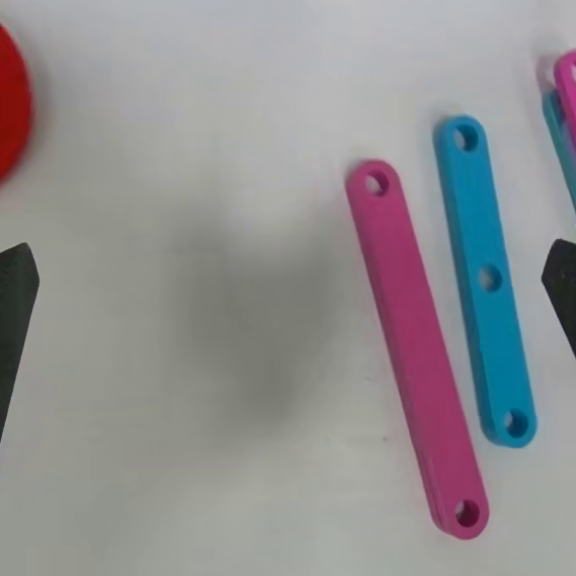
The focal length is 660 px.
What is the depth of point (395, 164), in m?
0.229
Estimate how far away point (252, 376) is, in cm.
20.2
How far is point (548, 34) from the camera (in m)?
0.260
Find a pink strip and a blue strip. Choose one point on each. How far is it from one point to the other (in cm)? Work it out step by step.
Pink strip: at (399, 282), depth: about 21.3 cm
Blue strip: at (502, 384), depth: about 21.7 cm
Gap across the image: about 4.9 cm
Depth gap = 21.7 - 21.3 = 0.4 cm
Straight-line distance = sqrt(gap across the image^2 + depth gap^2) = sqrt(4.9^2 + 0.4^2) = 4.9 cm
